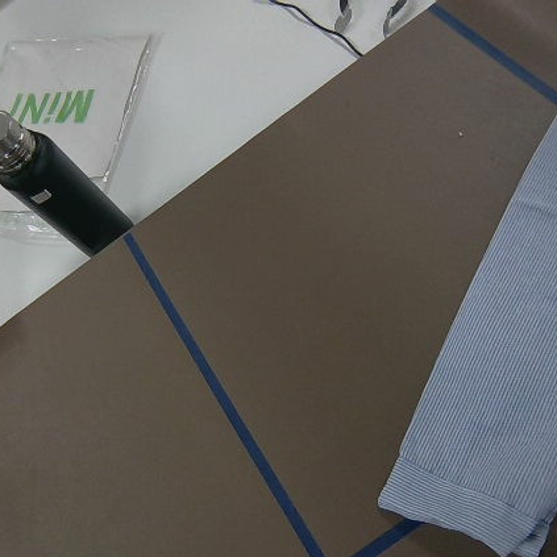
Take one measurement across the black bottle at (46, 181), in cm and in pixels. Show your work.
Real span ≈ 6.7 cm
Edge pixels: (25, 204), (69, 159)
Span in pixels = √((69 - 25)² + (204 - 159)²) = 63 px
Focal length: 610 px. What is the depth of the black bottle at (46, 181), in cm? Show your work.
Distance from the camera = focal length × real span / span in pixels = 610 × 6.7 / 63 = 64.9 cm
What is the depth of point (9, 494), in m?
0.582
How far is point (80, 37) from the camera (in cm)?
96.8
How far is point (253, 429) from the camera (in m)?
0.528
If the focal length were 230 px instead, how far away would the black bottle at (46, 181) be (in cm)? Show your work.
Distance from the camera = focal length × real span / span in pixels = 230 × 6.7 / 63 = 24.5 cm
